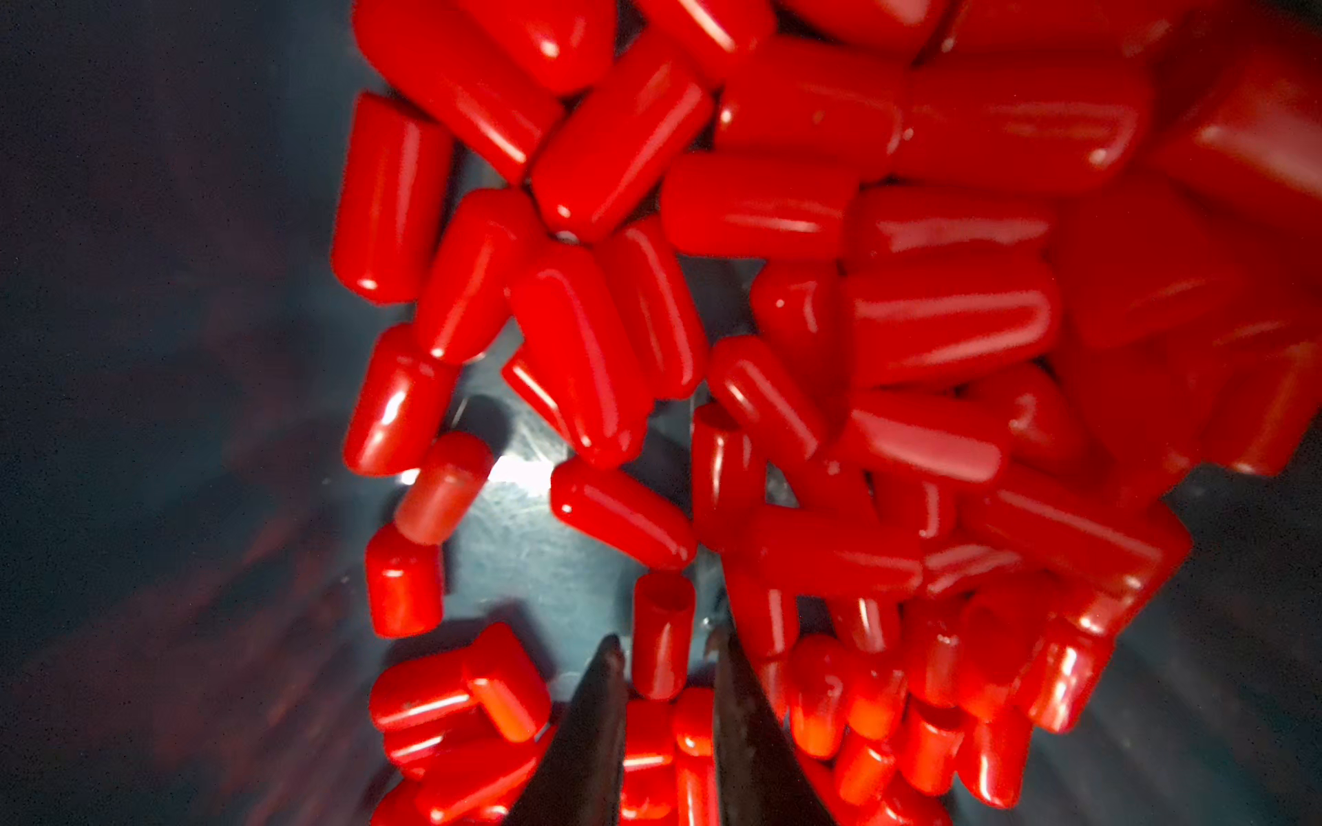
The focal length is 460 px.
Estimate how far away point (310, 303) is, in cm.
6.0
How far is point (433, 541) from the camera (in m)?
0.079
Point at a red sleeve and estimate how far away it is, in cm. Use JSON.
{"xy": [662, 614], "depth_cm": 8.5}
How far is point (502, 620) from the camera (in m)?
0.098
